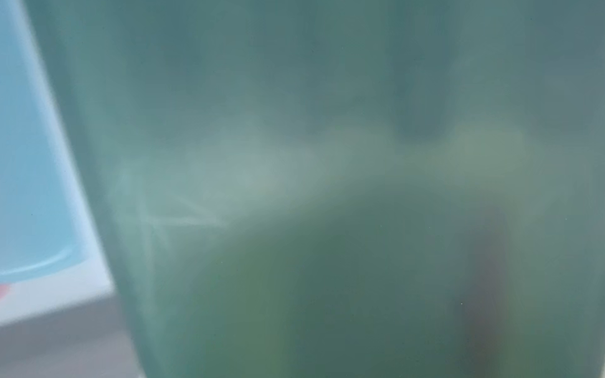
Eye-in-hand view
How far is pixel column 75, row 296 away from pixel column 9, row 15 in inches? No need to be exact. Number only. 6
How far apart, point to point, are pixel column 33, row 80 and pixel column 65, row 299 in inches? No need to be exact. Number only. 5
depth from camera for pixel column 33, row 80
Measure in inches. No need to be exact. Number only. 10
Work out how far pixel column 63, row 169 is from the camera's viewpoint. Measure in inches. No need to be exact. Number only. 10
